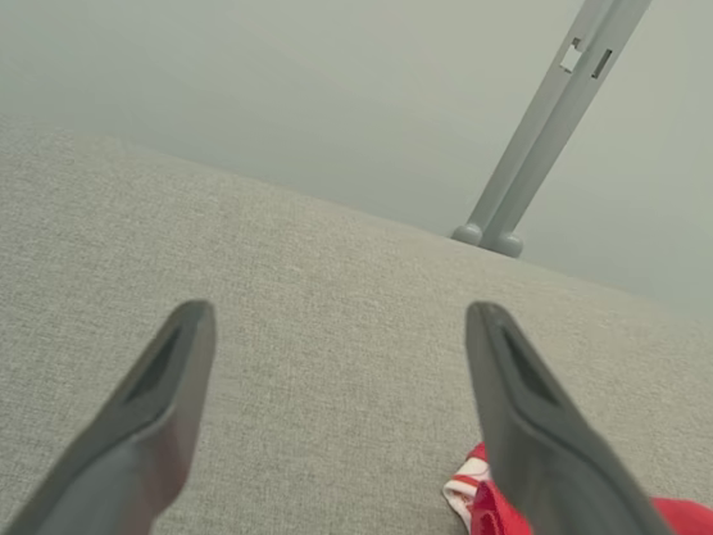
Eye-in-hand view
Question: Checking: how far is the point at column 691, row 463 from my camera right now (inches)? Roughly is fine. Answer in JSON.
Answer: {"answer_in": 14}

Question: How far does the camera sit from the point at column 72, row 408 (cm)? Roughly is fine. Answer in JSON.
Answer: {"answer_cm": 25}

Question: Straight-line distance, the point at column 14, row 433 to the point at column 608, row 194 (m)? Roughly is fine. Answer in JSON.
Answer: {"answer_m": 0.74}

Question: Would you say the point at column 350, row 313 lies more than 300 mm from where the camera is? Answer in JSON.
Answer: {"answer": true}

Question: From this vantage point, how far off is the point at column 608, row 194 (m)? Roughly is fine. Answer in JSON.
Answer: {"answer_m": 0.80}

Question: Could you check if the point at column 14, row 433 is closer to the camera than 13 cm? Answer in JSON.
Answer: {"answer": false}

